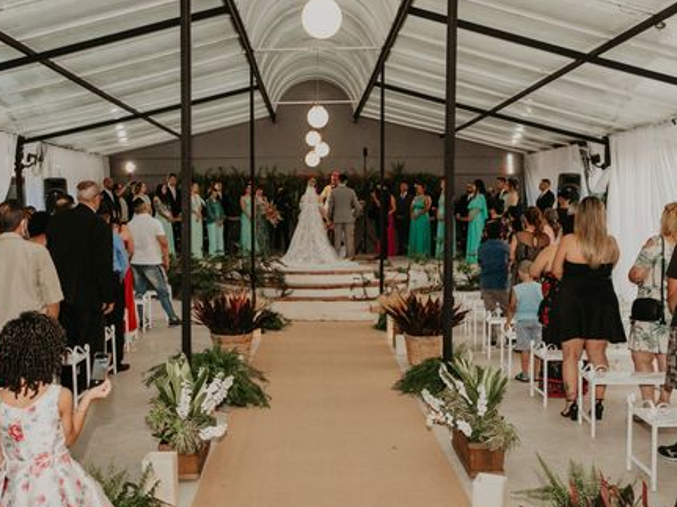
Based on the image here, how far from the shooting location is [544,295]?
780cm

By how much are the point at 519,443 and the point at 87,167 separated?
56.9 feet

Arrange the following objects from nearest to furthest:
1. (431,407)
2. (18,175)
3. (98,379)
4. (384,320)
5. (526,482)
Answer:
(526,482) → (431,407) → (98,379) → (384,320) → (18,175)

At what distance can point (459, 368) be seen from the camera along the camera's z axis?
5858 millimetres

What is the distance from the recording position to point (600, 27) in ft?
31.9

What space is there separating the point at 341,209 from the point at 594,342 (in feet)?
34.7

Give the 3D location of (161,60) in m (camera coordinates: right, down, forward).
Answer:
(-2.55, -2.78, 13.56)

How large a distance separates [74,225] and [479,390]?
11.1ft

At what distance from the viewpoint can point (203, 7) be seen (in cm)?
1167

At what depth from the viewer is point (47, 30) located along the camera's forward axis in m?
10.2

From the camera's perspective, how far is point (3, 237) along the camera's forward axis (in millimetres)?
5519

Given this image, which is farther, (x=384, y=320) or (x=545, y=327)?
(x=384, y=320)

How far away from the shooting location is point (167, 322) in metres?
12.4

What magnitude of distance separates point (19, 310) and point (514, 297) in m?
4.27

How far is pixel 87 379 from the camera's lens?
709 cm

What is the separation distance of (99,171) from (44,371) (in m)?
20.4

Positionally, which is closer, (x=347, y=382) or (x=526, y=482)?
(x=526, y=482)

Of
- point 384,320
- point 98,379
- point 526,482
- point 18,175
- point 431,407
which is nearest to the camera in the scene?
point 526,482

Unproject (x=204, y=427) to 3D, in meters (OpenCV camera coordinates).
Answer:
(-0.78, 1.02, 5.45)

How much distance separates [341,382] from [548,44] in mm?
4775

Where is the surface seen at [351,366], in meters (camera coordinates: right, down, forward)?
(0.12, 1.12, 9.23)

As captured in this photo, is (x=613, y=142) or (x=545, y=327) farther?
(x=613, y=142)

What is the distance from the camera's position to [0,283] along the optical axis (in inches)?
216
